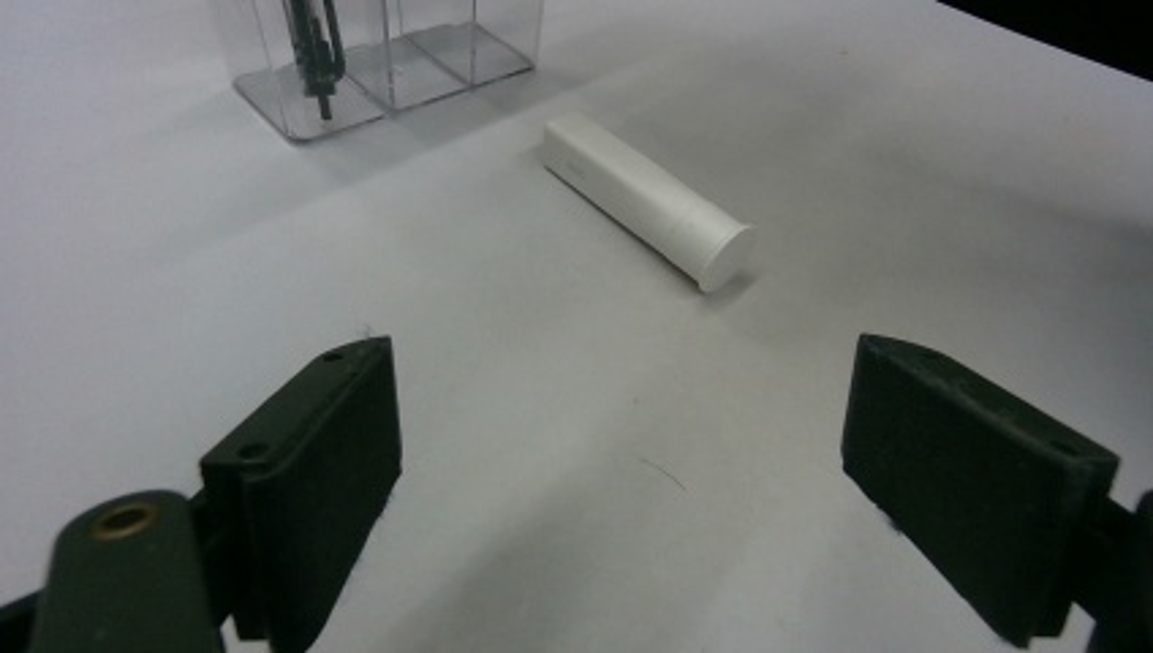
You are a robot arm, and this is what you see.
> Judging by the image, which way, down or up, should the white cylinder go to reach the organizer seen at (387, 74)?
Up.
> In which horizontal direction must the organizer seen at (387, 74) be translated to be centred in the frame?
Right.
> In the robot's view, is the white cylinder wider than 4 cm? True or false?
False.
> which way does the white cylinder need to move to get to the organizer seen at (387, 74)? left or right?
Left.
